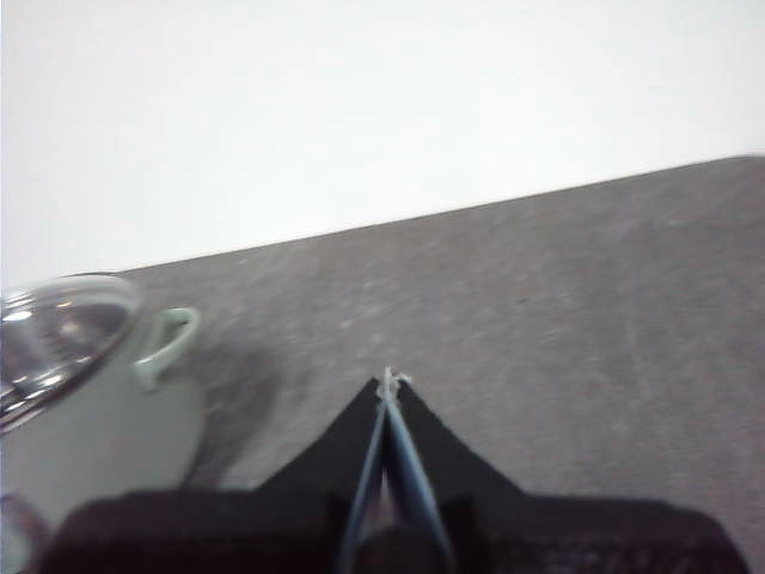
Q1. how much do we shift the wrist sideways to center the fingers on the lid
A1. 27.9 cm to the left

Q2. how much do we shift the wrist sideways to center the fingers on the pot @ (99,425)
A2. 17.9 cm to the left

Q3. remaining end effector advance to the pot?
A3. approximately 16.3 cm

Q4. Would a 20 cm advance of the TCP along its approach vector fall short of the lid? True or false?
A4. true

